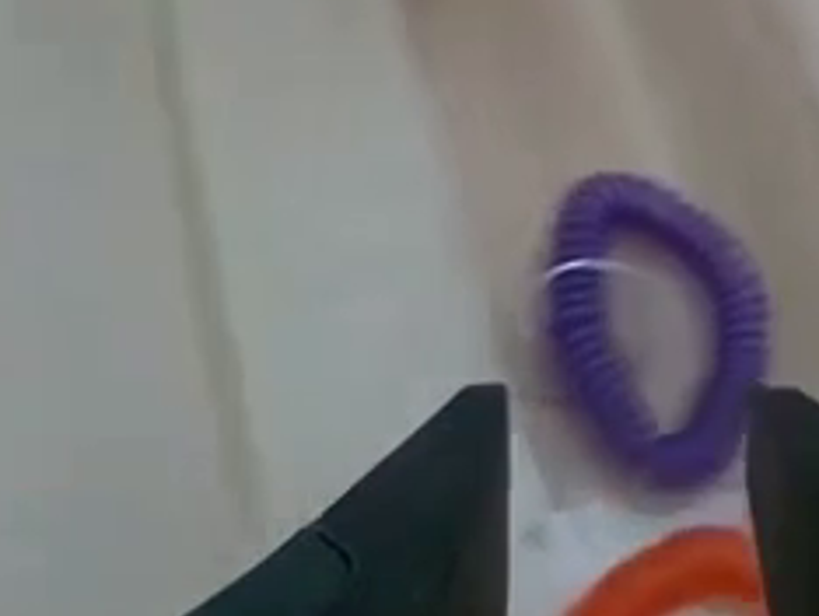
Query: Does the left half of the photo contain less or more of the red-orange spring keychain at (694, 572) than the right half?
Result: less
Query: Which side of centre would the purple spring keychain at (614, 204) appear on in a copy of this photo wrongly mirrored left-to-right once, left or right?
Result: left
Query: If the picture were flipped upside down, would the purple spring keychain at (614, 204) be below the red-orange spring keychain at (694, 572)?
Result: yes
